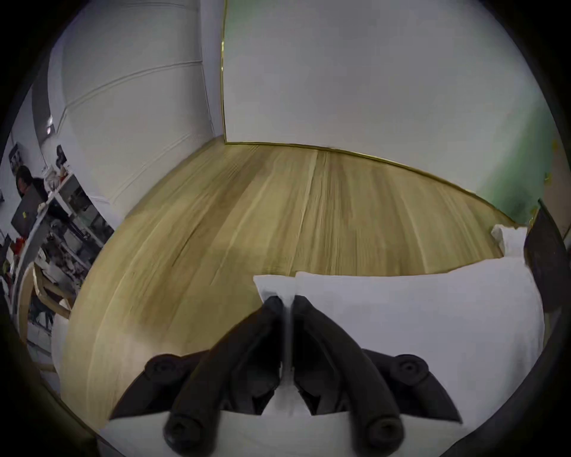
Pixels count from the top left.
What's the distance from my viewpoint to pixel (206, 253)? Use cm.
15.0 cm
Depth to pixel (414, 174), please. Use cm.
27.3 cm
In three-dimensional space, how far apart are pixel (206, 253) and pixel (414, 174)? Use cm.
38.8 cm
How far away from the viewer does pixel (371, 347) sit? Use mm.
92 mm
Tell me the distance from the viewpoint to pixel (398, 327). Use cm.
9.9 cm
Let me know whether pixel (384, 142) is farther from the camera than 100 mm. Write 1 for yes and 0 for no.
1
